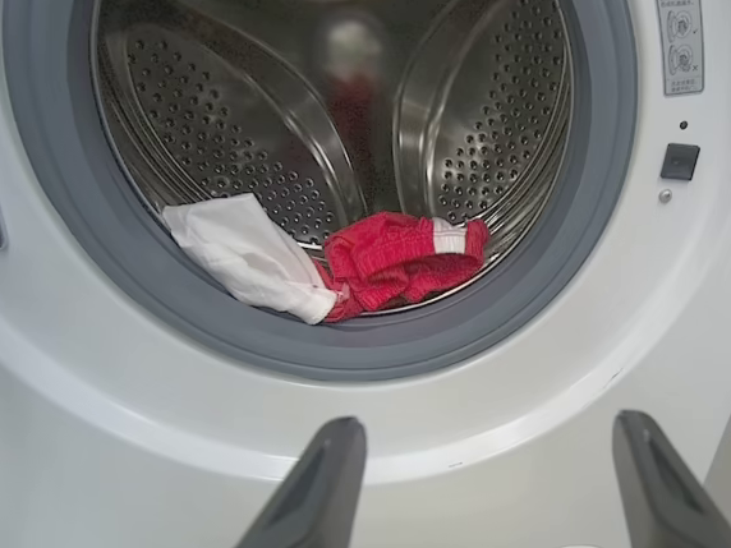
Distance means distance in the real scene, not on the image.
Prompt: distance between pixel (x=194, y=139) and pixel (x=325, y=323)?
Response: 352 mm

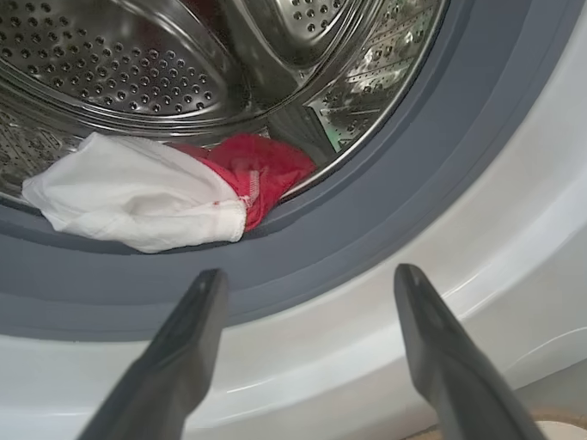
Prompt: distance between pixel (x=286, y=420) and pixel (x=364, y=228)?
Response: 170 mm

